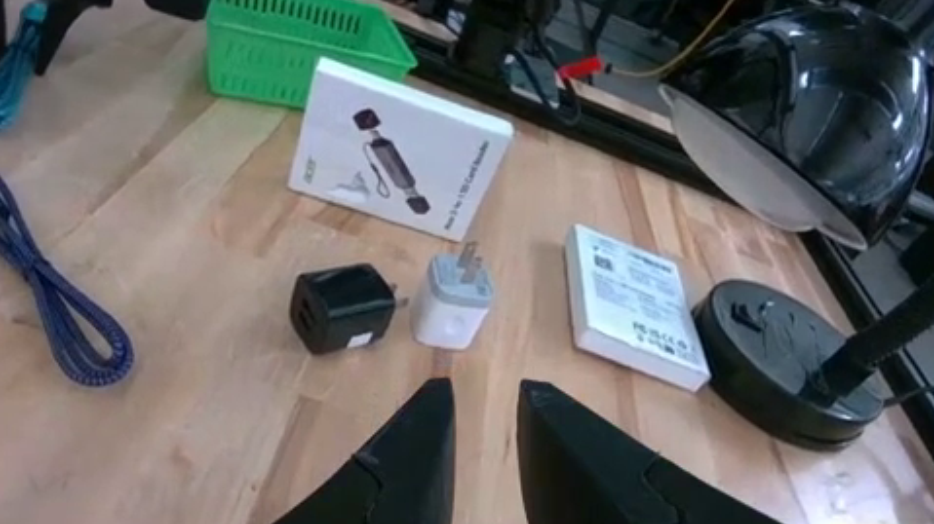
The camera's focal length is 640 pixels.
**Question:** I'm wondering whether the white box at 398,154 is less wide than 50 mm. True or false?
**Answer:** False

